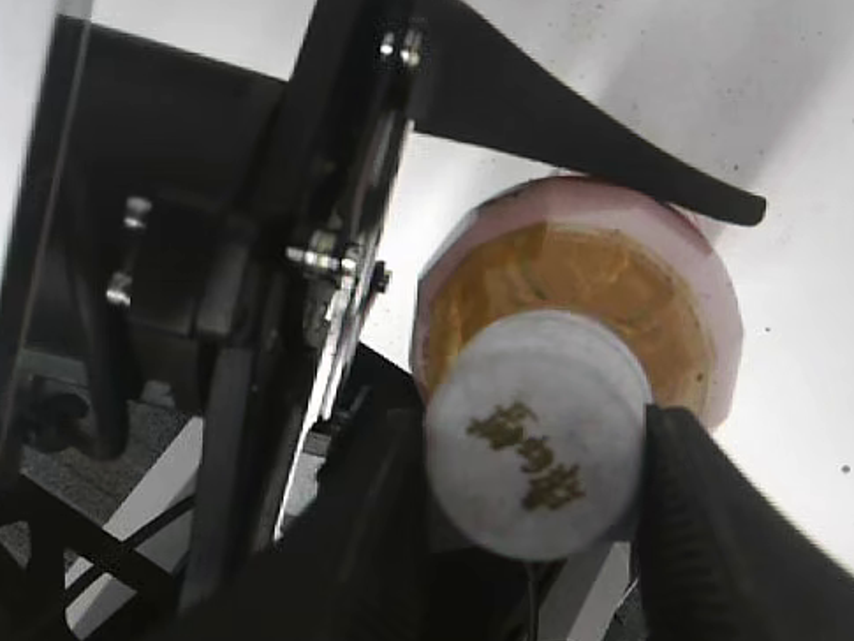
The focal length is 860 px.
The in-plane displacement between the gripper axis and the grey-white cap amounts to 0.0 inches to the left and 0.6 inches up.
The camera depth at the grey-white cap is 4.3 inches.
Relative to where the jaws point in the wrist view, the bottle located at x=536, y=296 is 0.6 inches up.
